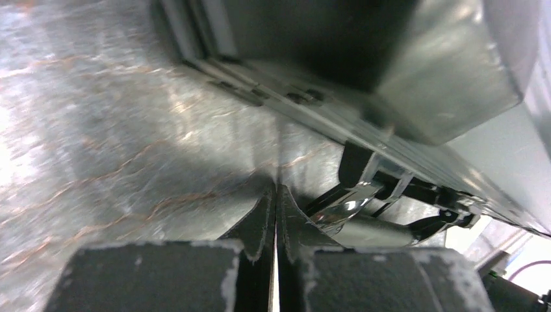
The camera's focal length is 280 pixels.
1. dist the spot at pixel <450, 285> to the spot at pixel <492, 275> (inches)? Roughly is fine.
21 in
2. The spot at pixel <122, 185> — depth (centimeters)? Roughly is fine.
11 cm
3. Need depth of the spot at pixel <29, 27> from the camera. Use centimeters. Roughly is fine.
8 cm
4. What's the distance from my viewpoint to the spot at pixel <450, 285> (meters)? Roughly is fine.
0.03 m
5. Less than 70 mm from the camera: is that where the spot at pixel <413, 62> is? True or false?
true
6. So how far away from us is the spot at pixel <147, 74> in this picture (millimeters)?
105 mm
